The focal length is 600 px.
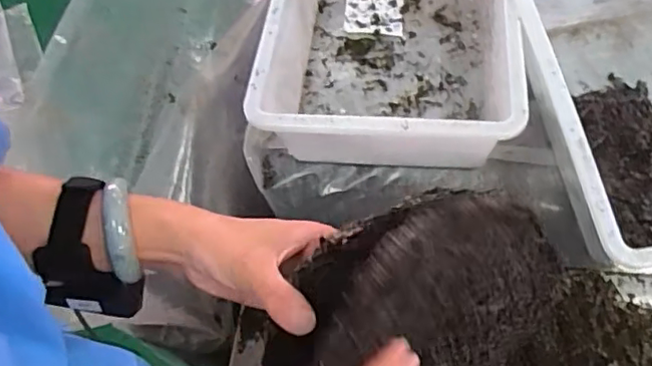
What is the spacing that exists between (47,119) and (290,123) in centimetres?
46.4

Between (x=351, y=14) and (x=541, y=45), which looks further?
(x=351, y=14)

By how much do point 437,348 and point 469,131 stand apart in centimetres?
24.2

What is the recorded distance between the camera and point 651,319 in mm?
747

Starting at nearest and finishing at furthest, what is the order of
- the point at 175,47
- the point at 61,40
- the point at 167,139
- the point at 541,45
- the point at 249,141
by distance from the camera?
the point at 541,45 → the point at 249,141 → the point at 167,139 → the point at 61,40 → the point at 175,47

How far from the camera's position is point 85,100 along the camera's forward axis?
2.967 feet

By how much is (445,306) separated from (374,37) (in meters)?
0.49

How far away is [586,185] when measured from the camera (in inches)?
21.03

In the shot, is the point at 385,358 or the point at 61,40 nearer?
the point at 385,358

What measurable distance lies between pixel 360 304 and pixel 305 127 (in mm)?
313

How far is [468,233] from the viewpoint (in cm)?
34.4

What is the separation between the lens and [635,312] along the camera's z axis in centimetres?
75.5

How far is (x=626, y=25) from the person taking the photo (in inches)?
28.77

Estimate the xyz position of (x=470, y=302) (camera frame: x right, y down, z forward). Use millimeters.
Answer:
(96, 78, 387)

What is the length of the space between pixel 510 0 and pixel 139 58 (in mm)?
589

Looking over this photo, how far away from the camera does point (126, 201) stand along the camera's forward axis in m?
0.42

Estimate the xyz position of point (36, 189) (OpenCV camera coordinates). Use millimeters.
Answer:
(-193, 4, 419)

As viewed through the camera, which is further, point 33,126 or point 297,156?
point 33,126

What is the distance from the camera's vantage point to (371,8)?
0.81 metres

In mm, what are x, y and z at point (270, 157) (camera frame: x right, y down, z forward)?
(-65, -30, 718)

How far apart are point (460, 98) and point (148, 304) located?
0.46 meters

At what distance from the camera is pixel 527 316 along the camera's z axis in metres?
0.43

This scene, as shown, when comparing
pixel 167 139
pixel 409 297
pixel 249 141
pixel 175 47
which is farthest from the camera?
pixel 175 47
